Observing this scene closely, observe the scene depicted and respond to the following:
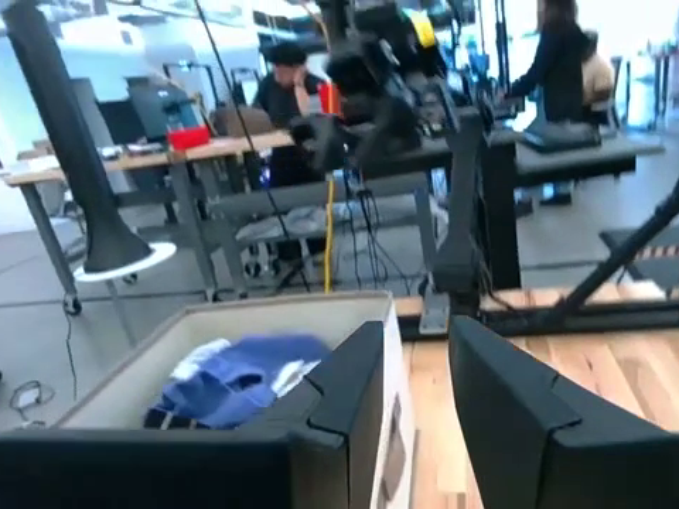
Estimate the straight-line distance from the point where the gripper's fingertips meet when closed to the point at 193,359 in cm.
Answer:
48.2

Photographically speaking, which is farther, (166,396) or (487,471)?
(166,396)

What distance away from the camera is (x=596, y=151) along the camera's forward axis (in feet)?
4.11

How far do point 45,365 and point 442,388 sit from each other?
124.16 inches

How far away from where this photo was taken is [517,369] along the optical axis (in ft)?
0.24

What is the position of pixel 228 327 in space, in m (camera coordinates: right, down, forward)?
(-0.149, 0.099, 0.637)

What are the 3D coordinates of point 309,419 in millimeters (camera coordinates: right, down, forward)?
(-4, 22, 61)

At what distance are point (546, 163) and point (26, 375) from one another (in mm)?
3234

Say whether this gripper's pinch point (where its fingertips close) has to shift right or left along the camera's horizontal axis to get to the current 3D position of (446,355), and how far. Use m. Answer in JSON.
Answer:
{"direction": "right", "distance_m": 0.171}

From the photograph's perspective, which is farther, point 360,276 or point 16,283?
point 16,283

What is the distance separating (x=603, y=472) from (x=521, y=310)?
876 millimetres

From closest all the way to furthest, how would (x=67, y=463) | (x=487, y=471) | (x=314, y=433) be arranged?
(x=67, y=463) → (x=314, y=433) → (x=487, y=471)

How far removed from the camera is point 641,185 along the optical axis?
448.1cm

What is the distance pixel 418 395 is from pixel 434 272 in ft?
0.69

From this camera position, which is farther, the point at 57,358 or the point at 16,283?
the point at 16,283

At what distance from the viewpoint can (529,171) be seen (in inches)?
48.65

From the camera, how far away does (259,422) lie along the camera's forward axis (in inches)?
2.45

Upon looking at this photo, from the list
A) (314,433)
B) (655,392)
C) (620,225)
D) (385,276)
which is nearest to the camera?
(314,433)

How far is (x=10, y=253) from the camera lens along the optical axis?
5.00m

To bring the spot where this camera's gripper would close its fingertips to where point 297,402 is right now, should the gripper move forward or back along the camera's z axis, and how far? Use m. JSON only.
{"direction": "back", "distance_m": 0.042}

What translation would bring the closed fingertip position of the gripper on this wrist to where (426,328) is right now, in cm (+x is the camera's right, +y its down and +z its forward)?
(14.8, 12.3, 76.3)

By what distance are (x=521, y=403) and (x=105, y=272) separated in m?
2.33

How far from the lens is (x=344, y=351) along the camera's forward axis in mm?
83

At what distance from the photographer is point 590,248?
3.20 meters

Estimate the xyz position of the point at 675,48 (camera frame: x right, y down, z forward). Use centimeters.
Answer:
(351.3, -215.8, 447.5)

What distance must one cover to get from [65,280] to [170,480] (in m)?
4.32

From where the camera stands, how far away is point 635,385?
62.3cm
